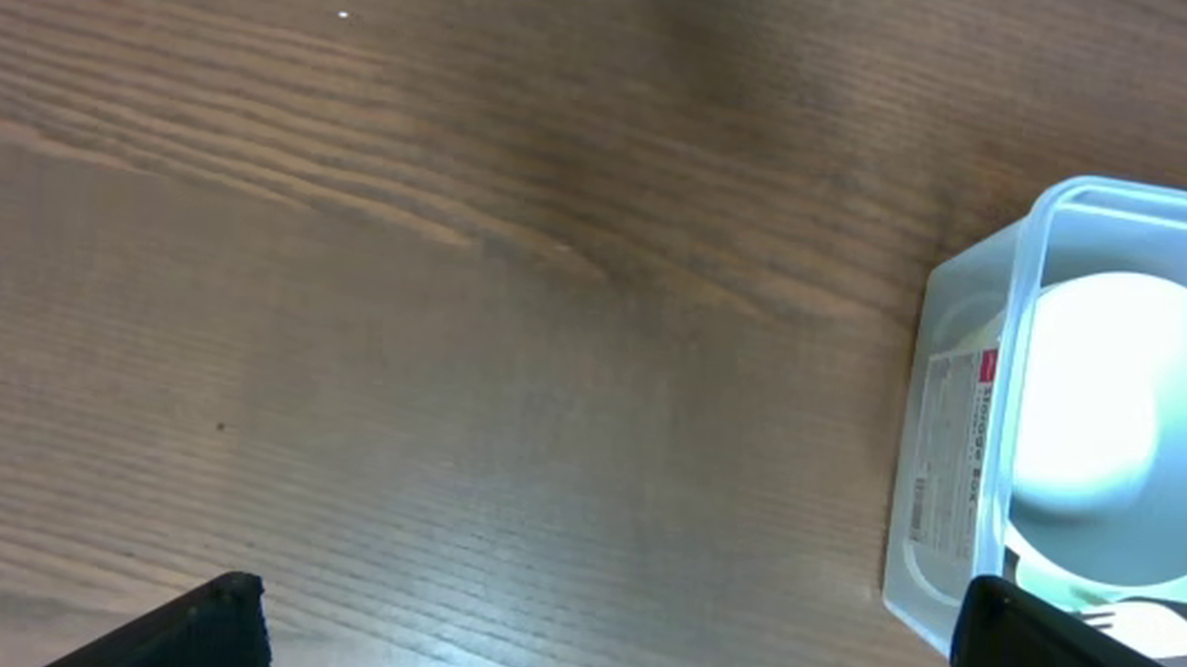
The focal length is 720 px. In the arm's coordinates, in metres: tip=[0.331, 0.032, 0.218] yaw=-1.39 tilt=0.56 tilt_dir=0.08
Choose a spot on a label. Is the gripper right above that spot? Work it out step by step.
Label: pixel (959, 370)
Spot straight below the gripper: (564, 485)
Offset right in the picture ≈ 0.154 m
Offset up in the picture ≈ 0.050 m
Picture right, in the arm's axes = (cos(yaw), sin(yaw)) = (cos(-1.39), sin(-1.39)) = (0.180, -0.984)
Picture up, in the arm's axes = (-sin(yaw), cos(yaw)) = (0.984, 0.180)
Move = offset right × picture right + offset up × picture up = 0.154 × (0.180, -0.984) + 0.050 × (0.984, 0.180) = (0.077, -0.143) m
New position = tip + move = (0.331, 0.032) + (0.077, -0.143) = (0.408, -0.111) m
Distance to move = √(0.077² + (-0.143)²) = 0.162 m
Lined up (within 0.02 m)? 0.162 ≥ 0.02, so no
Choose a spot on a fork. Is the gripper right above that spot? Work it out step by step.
Fork: pixel (1145, 625)
Spot straight below the gripper: (564, 485)
Offset right in the picture ≈ 0.269 m
Offset up in the picture ≈ -0.061 m
Picture right, in the arm's axes = (cos(yaw), sin(yaw)) = (cos(-1.39), sin(-1.39)) = (0.180, -0.984)
Picture up, in the arm's axes = (-sin(yaw), cos(yaw)) = (0.984, 0.180)
Move = offset right × picture right + offset up × picture up = 0.269 × (0.180, -0.984) + (-0.061) × (0.984, 0.180) = (-0.012, -0.276) m
New position = tip + move = (0.331, 0.032) + (-0.012, -0.276) = (0.319, -0.244) m
Distance to move = √((-0.012)² + (-0.276)²) = 0.276 m
Lined up (within 0.02 m)? 0.276 ≥ 0.02, so no
